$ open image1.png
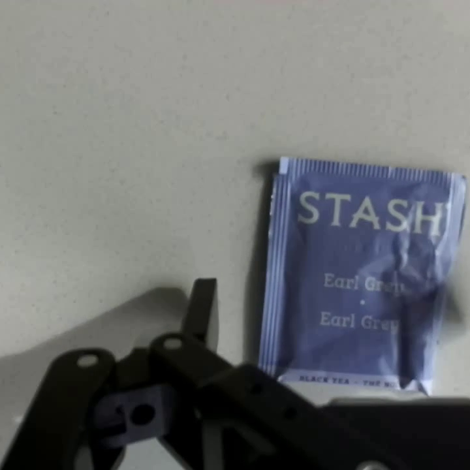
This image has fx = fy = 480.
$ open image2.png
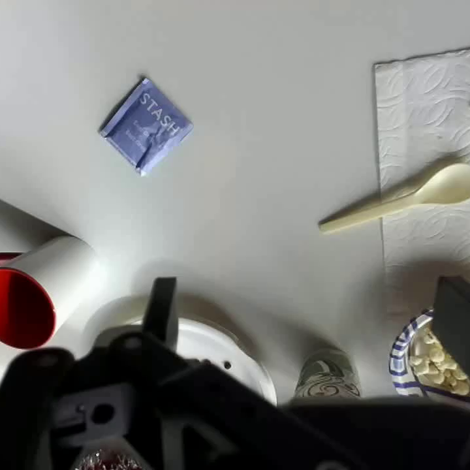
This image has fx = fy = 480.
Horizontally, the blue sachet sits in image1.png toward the right.
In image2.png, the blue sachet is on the left.
